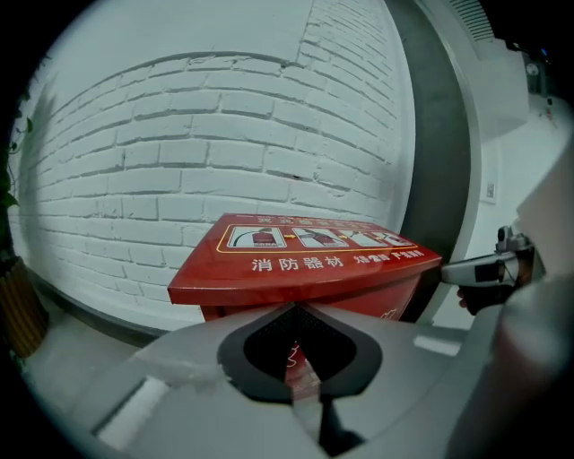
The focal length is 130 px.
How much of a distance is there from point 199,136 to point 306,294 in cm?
34.7

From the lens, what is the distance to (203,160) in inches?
9.54

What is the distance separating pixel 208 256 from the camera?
0.363ft

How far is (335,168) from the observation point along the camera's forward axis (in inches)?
12.56

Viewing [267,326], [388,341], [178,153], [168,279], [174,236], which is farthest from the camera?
[168,279]

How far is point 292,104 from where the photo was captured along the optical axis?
0.816ft

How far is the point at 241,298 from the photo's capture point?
0.279 ft

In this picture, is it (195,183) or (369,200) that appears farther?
(369,200)

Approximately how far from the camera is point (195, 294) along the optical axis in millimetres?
80

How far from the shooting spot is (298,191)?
31.4cm

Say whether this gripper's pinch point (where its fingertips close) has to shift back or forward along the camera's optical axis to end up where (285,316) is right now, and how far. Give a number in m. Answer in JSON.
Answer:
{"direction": "back", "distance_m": 0.021}

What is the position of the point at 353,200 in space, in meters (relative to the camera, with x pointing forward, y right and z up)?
(0.358, 0.184, 0.085)

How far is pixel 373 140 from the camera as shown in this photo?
1.051ft

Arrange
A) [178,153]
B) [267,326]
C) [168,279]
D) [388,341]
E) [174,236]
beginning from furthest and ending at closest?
[168,279] > [174,236] > [178,153] > [267,326] > [388,341]

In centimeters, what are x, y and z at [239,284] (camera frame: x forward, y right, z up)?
(8.7, -3.5, -3.8)

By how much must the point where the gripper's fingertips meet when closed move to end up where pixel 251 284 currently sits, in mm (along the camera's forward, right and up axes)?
(-21, -34, 15)

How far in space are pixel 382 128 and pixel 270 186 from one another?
40.2 centimetres

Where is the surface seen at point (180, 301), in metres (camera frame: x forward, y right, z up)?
(0.078, -0.081, -0.054)

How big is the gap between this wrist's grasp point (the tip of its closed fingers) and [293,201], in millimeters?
241

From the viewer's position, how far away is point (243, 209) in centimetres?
29.4

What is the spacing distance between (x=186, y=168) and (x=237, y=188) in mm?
125

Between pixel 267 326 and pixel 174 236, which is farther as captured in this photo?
pixel 174 236

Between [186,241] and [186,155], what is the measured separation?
197mm

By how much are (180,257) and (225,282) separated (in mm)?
304

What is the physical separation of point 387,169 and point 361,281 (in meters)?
0.435

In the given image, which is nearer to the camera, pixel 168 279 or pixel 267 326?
pixel 267 326

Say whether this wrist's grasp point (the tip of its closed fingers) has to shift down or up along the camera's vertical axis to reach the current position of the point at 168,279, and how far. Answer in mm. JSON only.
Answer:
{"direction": "down", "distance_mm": 83}
